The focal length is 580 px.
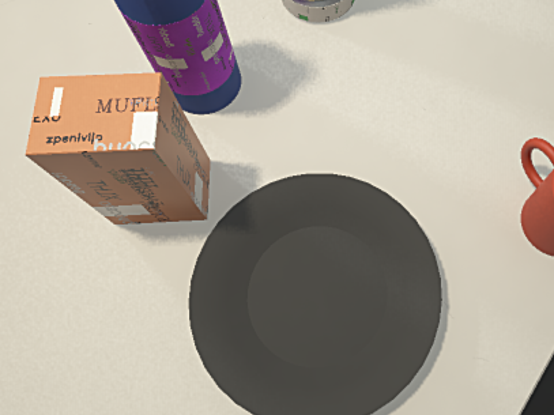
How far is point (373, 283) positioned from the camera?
0.520m

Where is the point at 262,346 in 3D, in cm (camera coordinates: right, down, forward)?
(-1.0, 11.8, 51.5)

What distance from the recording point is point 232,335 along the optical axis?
0.515 metres

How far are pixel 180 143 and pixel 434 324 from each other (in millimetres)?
258

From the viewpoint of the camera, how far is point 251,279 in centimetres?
53.5

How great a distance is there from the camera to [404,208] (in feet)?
1.704

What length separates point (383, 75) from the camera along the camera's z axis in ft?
1.938

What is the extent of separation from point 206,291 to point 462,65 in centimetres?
34.4

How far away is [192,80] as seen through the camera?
53.6cm

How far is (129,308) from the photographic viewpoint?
54.5cm

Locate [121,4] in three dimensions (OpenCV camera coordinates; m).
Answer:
(-0.115, -0.153, 0.446)

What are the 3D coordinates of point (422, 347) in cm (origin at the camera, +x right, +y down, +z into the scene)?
(12.3, 11.7, 48.2)

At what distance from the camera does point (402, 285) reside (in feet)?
1.679

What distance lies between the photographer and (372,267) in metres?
0.525
